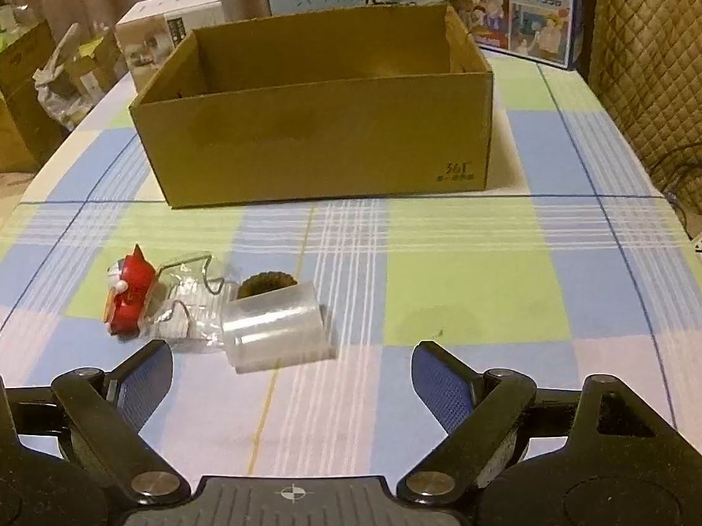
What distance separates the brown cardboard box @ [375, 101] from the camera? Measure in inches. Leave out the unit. 15.0
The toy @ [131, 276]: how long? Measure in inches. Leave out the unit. 2.7
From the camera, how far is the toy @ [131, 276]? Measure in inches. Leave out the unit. 14.5
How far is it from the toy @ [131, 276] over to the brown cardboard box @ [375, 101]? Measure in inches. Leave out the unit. 9.8
